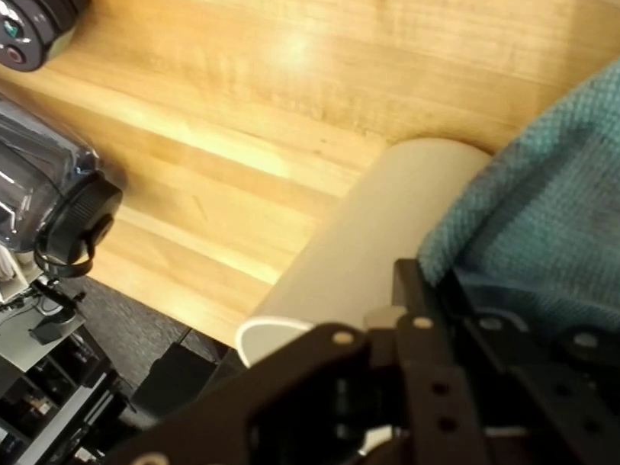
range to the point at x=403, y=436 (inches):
3
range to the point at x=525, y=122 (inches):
9
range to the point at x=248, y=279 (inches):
19
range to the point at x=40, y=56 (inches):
12
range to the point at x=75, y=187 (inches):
16
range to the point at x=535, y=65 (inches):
8
